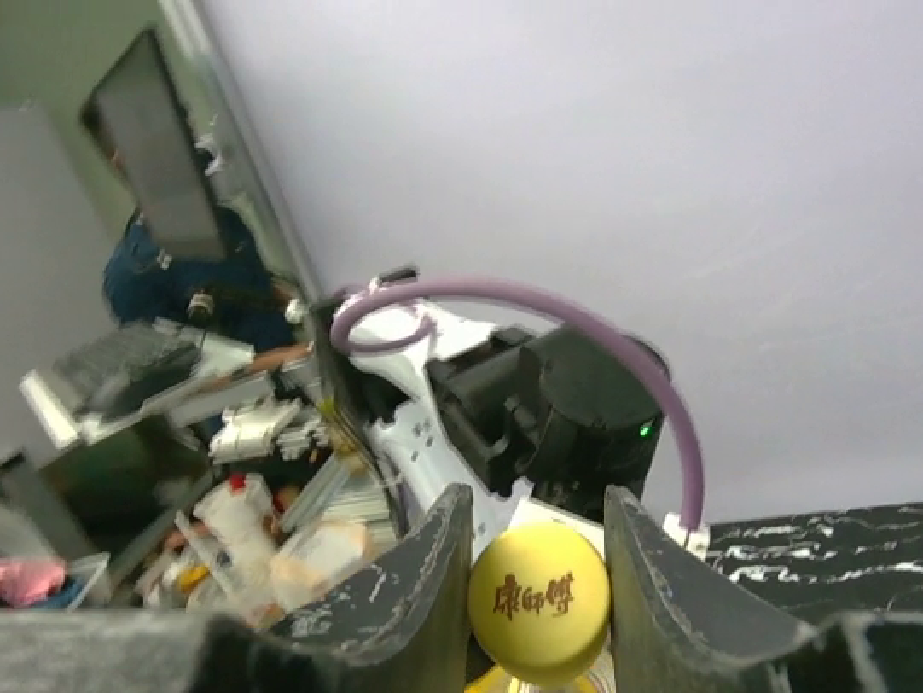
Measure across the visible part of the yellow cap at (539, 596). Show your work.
Real size ~ 2.9 cm
Edges: (539, 523), (539, 683)
Size in the image = 683 - 523 = 160 px
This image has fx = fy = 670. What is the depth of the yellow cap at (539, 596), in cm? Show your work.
Distance from the camera = focal length * real size / size in the image = 670 * 2.9 / 160 = 12.1 cm
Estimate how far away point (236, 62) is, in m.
0.74
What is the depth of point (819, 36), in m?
0.64
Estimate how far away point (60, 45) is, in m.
2.13
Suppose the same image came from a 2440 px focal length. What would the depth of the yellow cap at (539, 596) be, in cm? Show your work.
Distance from the camera = focal length * real size / size in the image = 2440 * 2.9 / 160 = 44.2 cm
